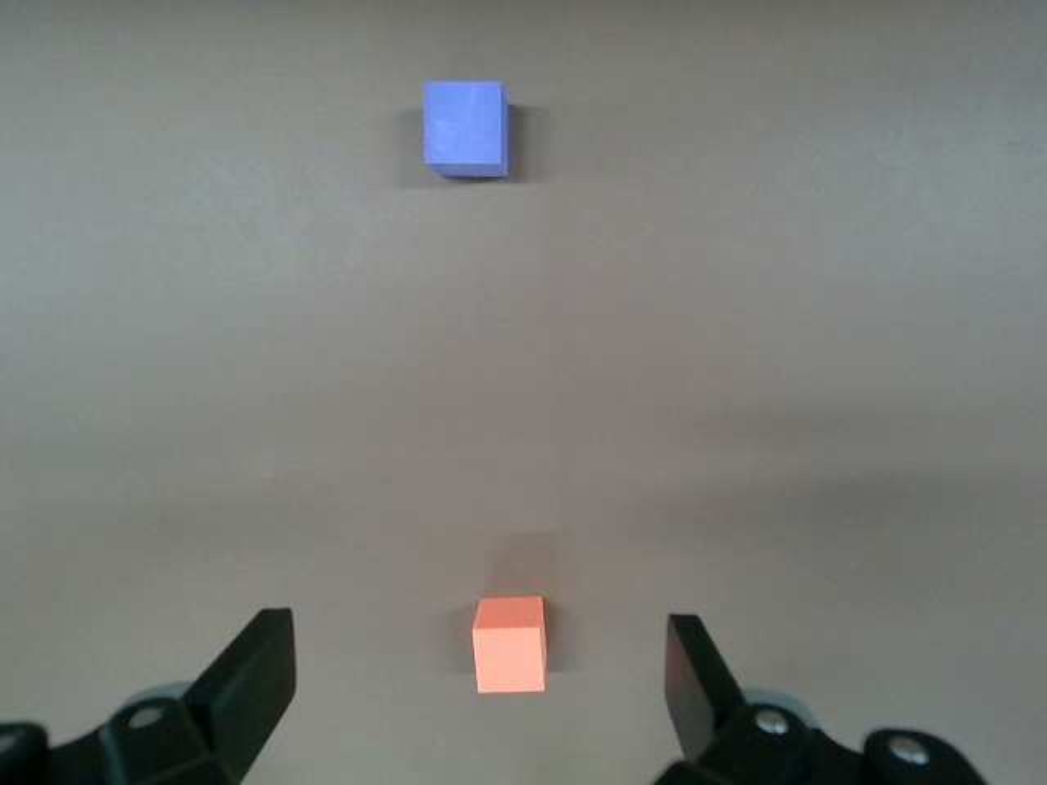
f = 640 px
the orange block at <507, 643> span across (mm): 66
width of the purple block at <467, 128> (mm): 66
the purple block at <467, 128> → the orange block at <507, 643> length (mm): 434
